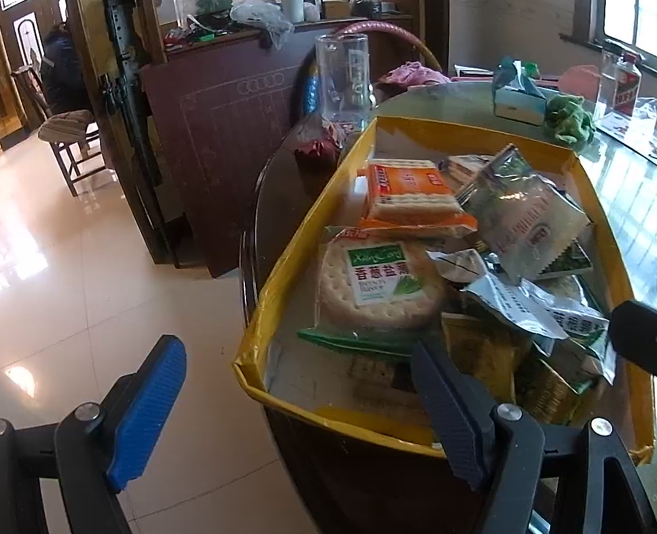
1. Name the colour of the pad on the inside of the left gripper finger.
Blue
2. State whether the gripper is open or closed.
The gripper is open.
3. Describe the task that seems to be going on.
The gripper seems to be picking up or sorting packaged snacks in a box on a table.
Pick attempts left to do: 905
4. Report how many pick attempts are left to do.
905 pick attempts
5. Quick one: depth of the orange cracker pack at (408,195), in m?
Depth: 0.214 m.
